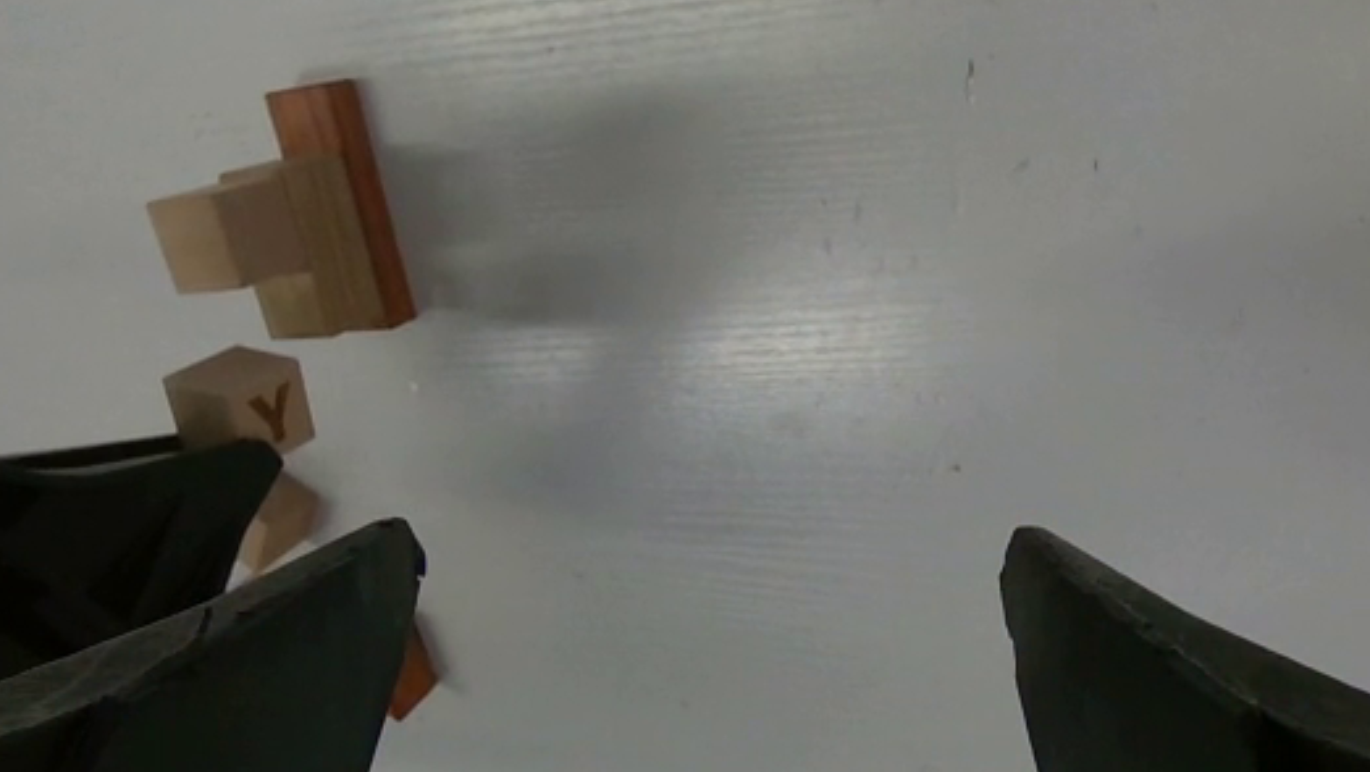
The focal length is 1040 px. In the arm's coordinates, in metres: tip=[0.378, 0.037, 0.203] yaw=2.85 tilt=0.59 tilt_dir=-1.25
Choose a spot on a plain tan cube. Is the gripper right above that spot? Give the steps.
Plain tan cube: pixel (240, 392)
Where the gripper would land: (958, 247)
Offset right in the image ≈ -0.202 m
Offset up in the image ≈ -0.042 m
Image right, in the arm's axes = (cos(yaw), sin(yaw)) = (cos(2.85), sin(2.85)) = (-0.958, 0.287)
Image up, in the arm's axes = (-sin(yaw), cos(yaw)) = (-0.287, -0.958)
Move = offset right × image right + offset up × image up = -0.202 × (-0.958, 0.287) + (-0.042) × (-0.287, -0.958) = (0.206, -0.018) m
Goal = tip + move = (0.378, 0.037) + (0.206, -0.018) = (0.584, 0.019) m
Length of the move = √(0.206² + (-0.018)²) = 0.207 m
Lined up (within 0.02 m)? 0.207 ≥ 0.02, so no
